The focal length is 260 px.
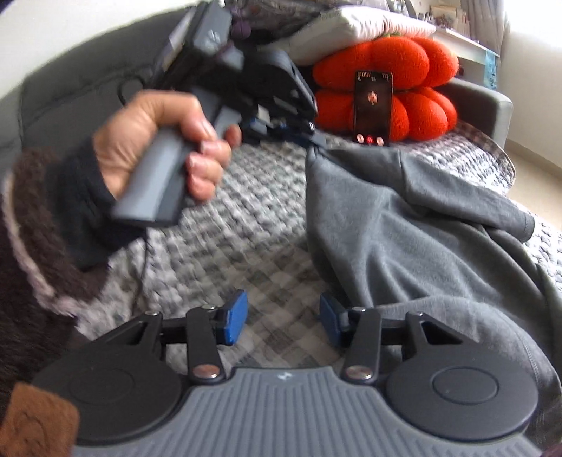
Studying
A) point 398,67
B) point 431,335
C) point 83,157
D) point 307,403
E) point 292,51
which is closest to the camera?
point 307,403

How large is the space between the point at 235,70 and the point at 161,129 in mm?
66

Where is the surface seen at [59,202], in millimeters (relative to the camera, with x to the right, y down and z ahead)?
(-131, -18, 110)

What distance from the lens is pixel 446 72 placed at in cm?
39.8

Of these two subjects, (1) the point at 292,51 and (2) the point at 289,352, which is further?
(1) the point at 292,51

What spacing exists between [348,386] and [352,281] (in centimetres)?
11.2

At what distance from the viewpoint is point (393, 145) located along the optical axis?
18.87 inches

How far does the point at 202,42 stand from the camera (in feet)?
0.42

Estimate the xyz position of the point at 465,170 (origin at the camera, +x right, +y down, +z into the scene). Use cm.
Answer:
(36.4, -12.4, 41.7)

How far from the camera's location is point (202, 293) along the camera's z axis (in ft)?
0.82

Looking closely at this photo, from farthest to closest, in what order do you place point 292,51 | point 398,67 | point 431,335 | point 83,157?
point 292,51 → point 398,67 → point 83,157 → point 431,335

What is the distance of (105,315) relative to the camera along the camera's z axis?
0.801 feet

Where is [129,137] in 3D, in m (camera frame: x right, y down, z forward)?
(-0.085, -0.053, 0.120)

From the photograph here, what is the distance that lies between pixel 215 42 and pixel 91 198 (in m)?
0.13

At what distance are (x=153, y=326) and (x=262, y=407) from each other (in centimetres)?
5.1

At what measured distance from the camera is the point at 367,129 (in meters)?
0.46

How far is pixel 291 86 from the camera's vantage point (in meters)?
0.17

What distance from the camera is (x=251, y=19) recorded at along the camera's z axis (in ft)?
1.61

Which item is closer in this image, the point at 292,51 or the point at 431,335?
the point at 431,335

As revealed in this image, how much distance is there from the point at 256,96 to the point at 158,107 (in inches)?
3.29

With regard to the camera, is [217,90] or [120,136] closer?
[120,136]

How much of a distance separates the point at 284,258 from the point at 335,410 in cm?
22.4

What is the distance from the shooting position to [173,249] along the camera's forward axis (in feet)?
1.02
